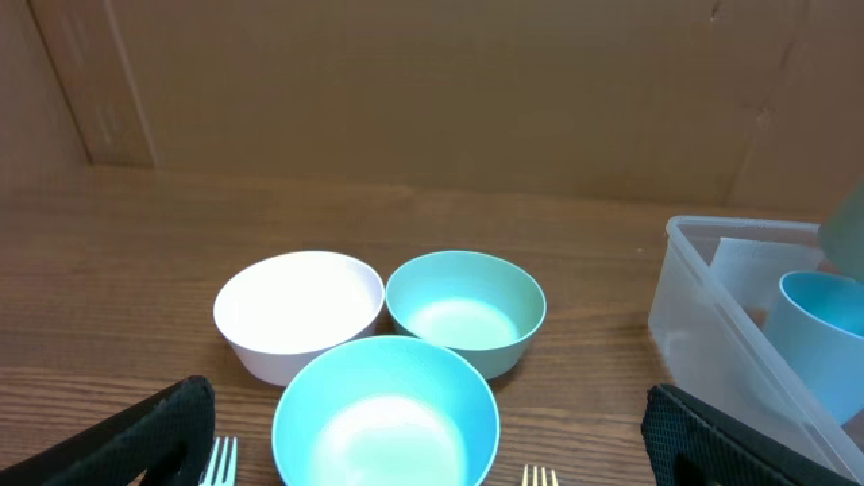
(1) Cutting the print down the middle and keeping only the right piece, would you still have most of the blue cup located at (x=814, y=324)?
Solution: Yes.
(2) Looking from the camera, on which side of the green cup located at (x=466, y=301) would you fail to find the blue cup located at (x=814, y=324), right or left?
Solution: Left.
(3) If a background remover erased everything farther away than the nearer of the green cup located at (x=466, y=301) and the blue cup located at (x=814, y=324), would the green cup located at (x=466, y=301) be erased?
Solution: Yes.
